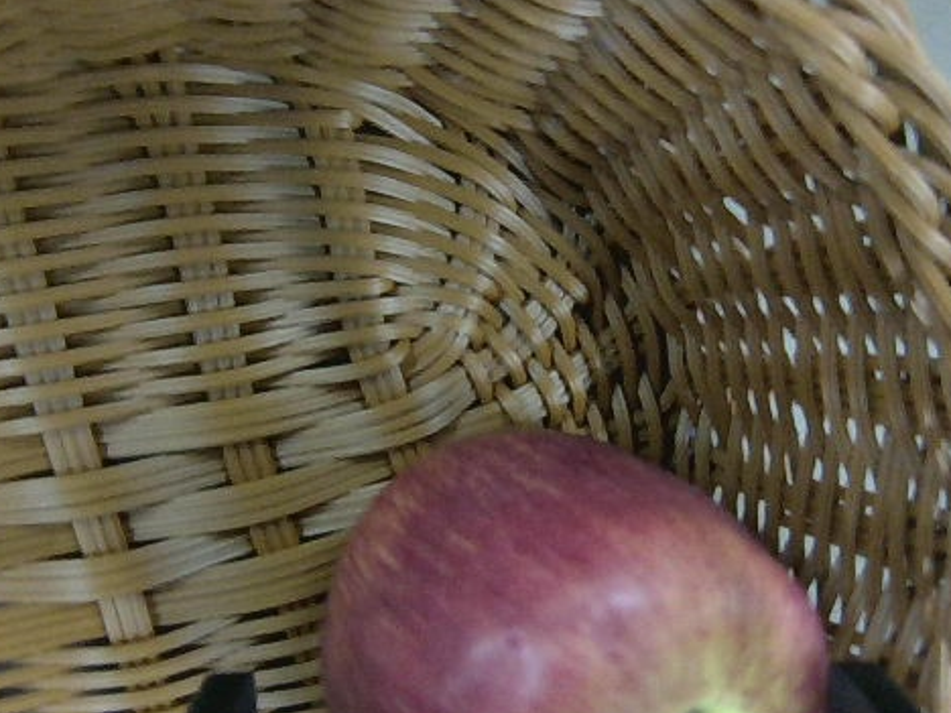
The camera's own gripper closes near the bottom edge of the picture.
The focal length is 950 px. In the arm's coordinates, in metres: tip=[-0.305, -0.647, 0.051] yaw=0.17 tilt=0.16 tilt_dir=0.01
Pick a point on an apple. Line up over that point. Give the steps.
Apple: at (567, 653)
Where the gripper would land: (534, 689)
Gap right in the picture ≈ 0.002 m
Gap up in the picture ≈ 0.014 m
Picture right, in the arm's axes = (cos(yaw), sin(yaw)) = (cos(0.17), sin(0.17)) = (0.986, 0.169)
Picture up, in the arm's axes = (-sin(yaw), cos(yaw)) = (-0.169, 0.986)
Move = gap right · picture right + gap up · picture up = 0.002 · (0.986, 0.169) + 0.014 · (-0.169, 0.986) = (0.000, 0.014) m
Target = tip + move = (-0.305, -0.647) + (0.000, 0.014) = (-0.305, -0.633) m
Distance to move = √(0.000² + 0.014²) = 0.014 m
Lined up to begin with (within 0.02 m)? 0.014 < 0.02, so yes
